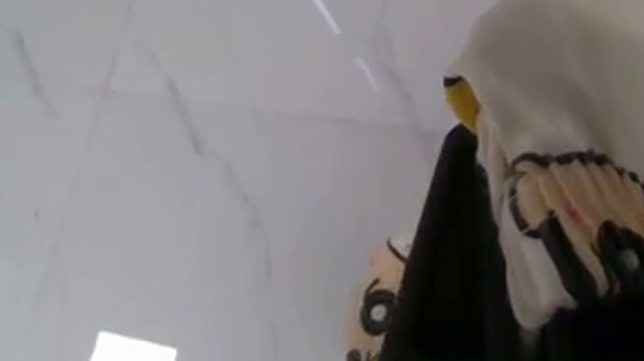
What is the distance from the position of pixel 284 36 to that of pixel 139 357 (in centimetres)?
59.9

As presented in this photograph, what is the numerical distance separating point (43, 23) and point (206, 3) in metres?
0.33

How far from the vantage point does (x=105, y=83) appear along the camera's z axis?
140.2 centimetres

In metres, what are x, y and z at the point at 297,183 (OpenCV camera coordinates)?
(-0.036, 0.005, 1.248)

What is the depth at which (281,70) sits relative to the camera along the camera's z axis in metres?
1.30

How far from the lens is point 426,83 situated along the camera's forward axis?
48.08 inches

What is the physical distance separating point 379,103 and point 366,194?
0.16m

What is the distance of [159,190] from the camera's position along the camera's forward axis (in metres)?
1.32

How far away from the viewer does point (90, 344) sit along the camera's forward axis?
4.221 ft

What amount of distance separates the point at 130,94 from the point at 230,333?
48.1 centimetres

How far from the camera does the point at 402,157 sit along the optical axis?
1.21 meters

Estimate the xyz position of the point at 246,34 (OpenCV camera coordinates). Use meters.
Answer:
(-0.132, -0.266, 1.341)

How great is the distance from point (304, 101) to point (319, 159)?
0.362 ft

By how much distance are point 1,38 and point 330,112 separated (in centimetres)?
69.3

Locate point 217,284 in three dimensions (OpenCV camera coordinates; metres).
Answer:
(-0.167, 0.171, 1.246)

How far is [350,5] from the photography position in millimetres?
1296

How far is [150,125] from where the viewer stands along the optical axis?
1355 mm

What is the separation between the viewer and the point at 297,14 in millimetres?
1321
